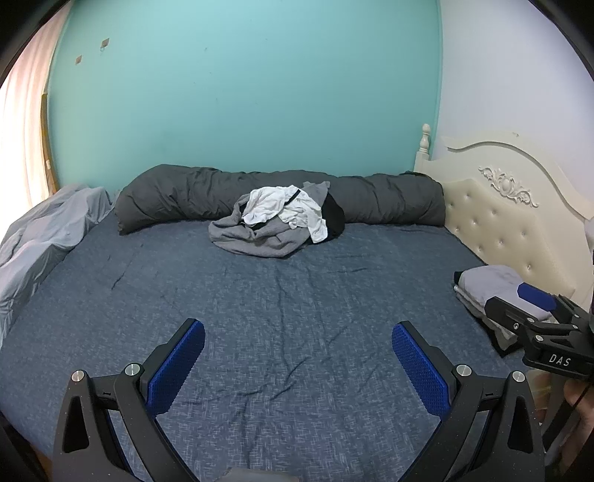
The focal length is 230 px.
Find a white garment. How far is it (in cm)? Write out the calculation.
Position in the image: (264, 204)
Opposite edges: (249, 199), (324, 219)
Span in the image = √((324 − 249)² + (219 − 199)²) = 78 px
True span ≈ 29.5 cm
Depth = focal length × true span / span in the image = 230 × 29.5 / 78 = 87.0 cm
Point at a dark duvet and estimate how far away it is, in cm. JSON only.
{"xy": [297, 383], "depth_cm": 39.2}
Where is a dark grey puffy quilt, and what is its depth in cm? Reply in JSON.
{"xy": [166, 193], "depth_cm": 79.0}
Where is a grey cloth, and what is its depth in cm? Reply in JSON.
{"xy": [275, 240], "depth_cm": 75.9}
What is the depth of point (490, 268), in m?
0.52
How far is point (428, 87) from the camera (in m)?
0.90
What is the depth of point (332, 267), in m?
0.72
